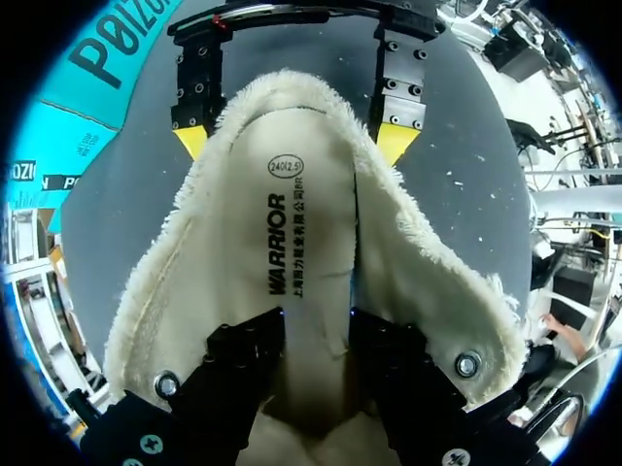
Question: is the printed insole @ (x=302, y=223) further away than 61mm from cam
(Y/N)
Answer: Y

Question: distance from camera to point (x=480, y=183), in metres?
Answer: About 0.120m.

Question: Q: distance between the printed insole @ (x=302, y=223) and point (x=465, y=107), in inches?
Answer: It comes to 6.9in.

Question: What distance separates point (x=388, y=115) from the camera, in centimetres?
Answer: About 7.5cm from the camera.

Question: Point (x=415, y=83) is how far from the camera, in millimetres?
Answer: Maybe 67mm.

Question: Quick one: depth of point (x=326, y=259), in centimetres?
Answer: Roughly 10.0cm.

